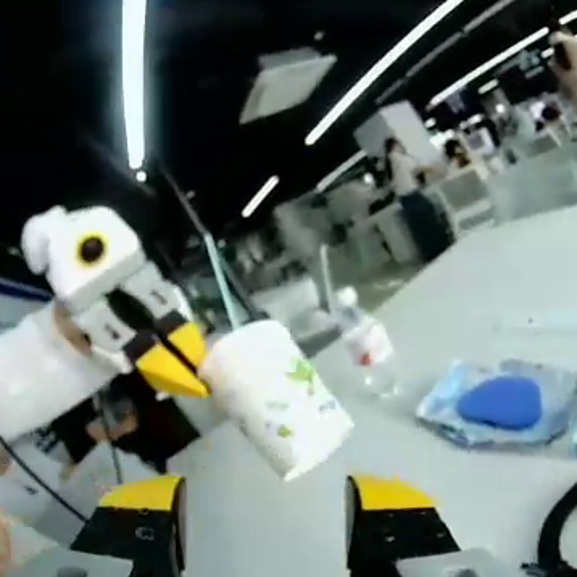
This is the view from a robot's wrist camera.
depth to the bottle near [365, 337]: 46.2 centimeters
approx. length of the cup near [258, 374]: 8.9 centimeters
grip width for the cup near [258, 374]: 5.4 centimeters
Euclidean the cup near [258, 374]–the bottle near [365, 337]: 31.2 centimeters
